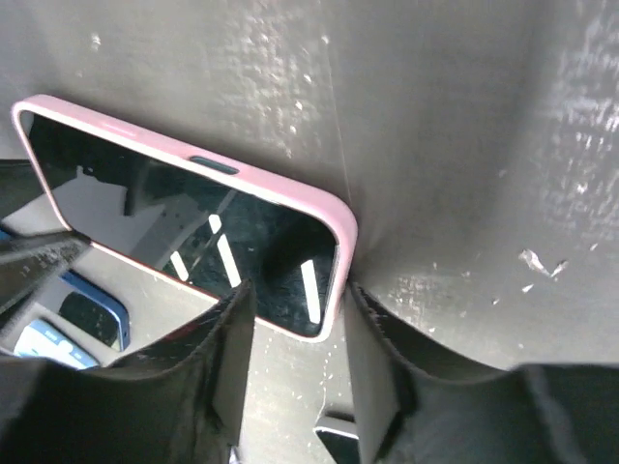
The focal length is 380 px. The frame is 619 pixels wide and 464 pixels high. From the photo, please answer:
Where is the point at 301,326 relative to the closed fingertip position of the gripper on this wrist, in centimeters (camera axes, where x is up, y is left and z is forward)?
(-1.7, 0.0, 0.8)

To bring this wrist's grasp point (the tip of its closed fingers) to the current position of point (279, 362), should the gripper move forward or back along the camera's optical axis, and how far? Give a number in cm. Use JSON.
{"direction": "forward", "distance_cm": 6.3}

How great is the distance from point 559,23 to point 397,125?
40 millimetres

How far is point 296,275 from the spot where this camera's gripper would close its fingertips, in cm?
1.1

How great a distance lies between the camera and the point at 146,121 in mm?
142

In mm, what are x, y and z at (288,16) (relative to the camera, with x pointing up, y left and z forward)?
(57, 5, 98)

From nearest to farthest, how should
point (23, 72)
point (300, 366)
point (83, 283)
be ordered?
point (23, 72) < point (300, 366) < point (83, 283)

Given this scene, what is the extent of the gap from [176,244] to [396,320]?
0.334 feet

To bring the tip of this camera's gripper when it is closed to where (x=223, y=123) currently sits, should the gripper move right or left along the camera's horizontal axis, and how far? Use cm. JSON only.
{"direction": "left", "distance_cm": 2.5}

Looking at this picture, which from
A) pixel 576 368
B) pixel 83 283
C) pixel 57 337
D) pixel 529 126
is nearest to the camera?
pixel 576 368

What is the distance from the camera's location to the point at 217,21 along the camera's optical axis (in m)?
0.107

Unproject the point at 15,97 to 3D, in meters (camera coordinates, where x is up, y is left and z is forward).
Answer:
(0.061, 0.130, 0.166)

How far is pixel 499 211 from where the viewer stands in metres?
0.106

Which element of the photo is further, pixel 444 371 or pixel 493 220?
pixel 493 220

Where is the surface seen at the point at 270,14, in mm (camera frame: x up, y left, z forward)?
(59, 10, 100)

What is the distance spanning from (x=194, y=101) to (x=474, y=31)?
0.087 m

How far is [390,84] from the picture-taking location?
9.8 cm

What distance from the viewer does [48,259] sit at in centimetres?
15.8

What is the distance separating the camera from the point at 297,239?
12.8 cm

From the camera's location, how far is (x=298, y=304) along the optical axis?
0.149 metres

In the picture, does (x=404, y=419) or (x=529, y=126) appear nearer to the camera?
(x=404, y=419)

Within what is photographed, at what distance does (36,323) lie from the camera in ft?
1.131

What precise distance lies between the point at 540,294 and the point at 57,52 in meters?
0.188

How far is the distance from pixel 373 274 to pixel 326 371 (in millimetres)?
81

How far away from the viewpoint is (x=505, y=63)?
85 millimetres

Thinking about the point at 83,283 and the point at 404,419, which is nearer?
the point at 404,419
